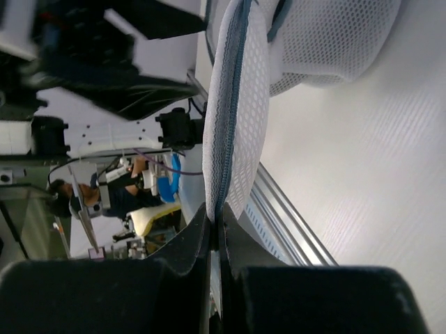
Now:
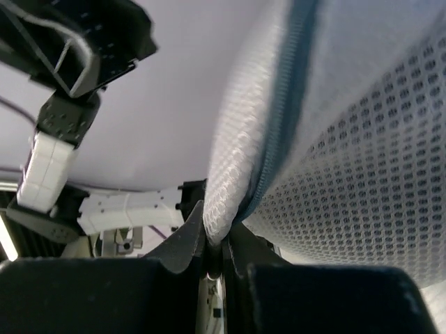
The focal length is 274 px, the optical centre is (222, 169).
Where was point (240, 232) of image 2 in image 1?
on the gripper
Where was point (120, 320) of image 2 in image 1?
on the gripper
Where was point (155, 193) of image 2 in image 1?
[135, 124]
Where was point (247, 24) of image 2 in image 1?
out of view
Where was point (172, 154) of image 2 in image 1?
hidden
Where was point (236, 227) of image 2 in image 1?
on the gripper
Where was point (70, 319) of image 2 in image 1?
on the gripper
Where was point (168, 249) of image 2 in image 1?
on the gripper
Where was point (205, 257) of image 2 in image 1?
on the gripper
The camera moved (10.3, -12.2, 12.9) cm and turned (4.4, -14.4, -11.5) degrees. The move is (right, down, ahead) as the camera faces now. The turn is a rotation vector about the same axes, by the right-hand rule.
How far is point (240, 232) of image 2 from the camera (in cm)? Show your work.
In image 1: it moves with the camera, so can't triangulate
Estimated depth: about 9.8 cm
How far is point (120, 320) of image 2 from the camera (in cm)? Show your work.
In image 1: it moves with the camera, so can't triangulate
Estimated depth: about 3.0 cm
